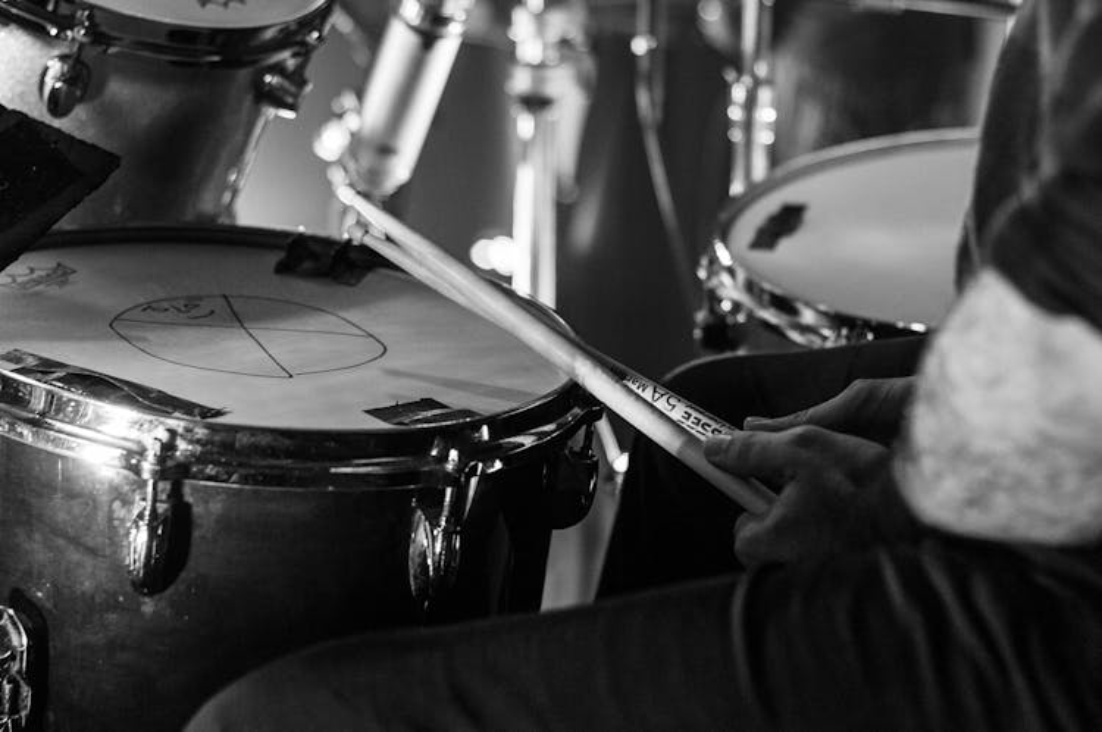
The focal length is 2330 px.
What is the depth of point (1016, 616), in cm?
126.4
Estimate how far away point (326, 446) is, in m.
1.435
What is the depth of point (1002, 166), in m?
1.344
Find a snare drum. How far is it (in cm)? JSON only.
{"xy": [848, 241], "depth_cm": 196.0}
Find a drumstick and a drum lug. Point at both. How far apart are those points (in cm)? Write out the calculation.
Drumstick: at (545, 346), depth ≈ 155.2 cm
Drum lug: at (441, 525), depth ≈ 146.3 cm
Difference across the image ≈ 13.1 cm
Depth difference = 155.2 − 146.3 = 8.9 cm
Distance = √(difference across the image² + depth difference²) = √(13.1² + 8.9²) = 15.8 cm
